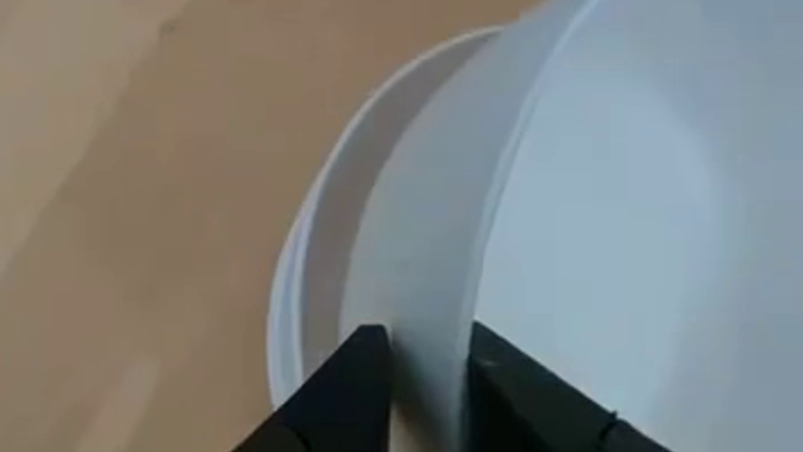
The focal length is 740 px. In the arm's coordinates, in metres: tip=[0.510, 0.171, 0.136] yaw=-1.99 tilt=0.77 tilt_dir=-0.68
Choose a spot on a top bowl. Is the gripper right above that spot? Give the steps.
Top bowl: pixel (747, 214)
Where the gripper would land: (412, 349)
Error right in the image ≈ 0.105 m
Error up in the image ≈ 0.049 m
Image right, in the arm's axes = (cos(yaw), sin(yaw)) = (cos(-1.99), sin(-1.99)) = (-0.407, -0.913)
Image up, in the arm's axes = (-sin(yaw), cos(yaw)) = (0.913, -0.407)
Move = error right × image right + error up × image up = 0.105 × (-0.407, -0.913) + 0.049 × (0.913, -0.407) = (0.002, -0.116) m
Goal = tip + move = (0.510, 0.171) + (0.002, -0.116) = (0.512, 0.055) m
Distance to move = √(0.002² + (-0.116)²) = 0.116 m
Lined up (within 0.02 m)? 0.116 ≥ 0.02, so no
